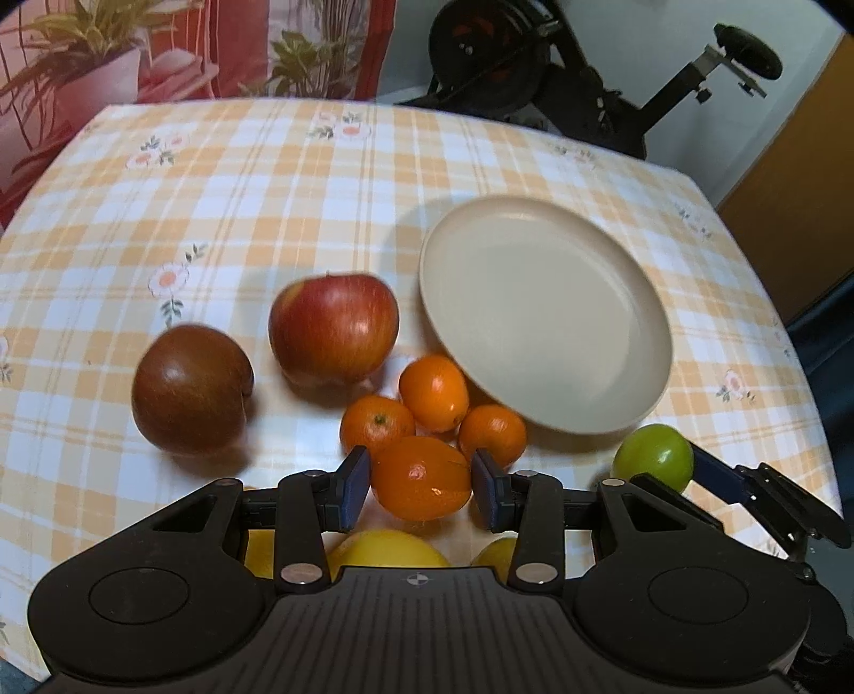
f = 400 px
Taking the green fruit located at (656,449) as reference, does the red apple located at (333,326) lie to the right or left of it in the picture?
(1) left (2) right

1

Across the image, toward the red apple, which way does the small oval orange citrus fruit located at (493,427) need to go? Left or right?
(1) right (2) left

2

Assuming the green fruit located at (656,449) stays put, should the red apple be carried down or up in the picture to reach it?
(1) down (2) up

1

Is the red apple thinner than 2 in across?
(1) No (2) Yes

1

